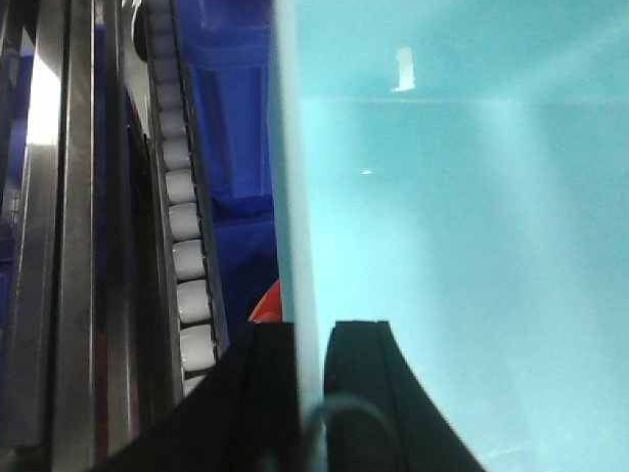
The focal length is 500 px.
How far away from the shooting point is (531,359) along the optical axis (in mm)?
213

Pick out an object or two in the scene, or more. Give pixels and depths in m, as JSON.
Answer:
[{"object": "roller track", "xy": [181, 212], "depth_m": 0.408}, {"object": "blue bin", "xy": [474, 224], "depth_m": 0.224}]

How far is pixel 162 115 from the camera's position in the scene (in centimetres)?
46.0

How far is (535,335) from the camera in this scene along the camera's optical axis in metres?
0.215

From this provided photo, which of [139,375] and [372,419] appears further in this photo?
[139,375]

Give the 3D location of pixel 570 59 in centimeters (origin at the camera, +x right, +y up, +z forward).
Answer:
(11.9, 8.2, 23.5)

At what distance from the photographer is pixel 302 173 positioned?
11.4cm

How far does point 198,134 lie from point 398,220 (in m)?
0.290

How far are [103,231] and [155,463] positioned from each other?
34.2cm

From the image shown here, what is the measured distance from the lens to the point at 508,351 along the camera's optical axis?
0.213 meters

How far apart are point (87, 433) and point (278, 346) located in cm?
26.0

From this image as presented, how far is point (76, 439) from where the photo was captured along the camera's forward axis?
0.997ft

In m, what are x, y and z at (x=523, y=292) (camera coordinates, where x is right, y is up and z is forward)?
(0.089, -0.024, 0.219)

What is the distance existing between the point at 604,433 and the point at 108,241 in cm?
36.7

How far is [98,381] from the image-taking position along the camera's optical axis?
32.6 centimetres

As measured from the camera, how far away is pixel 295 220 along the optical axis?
4.42 inches

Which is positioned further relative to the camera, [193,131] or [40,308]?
[193,131]

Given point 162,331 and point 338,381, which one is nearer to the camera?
point 338,381
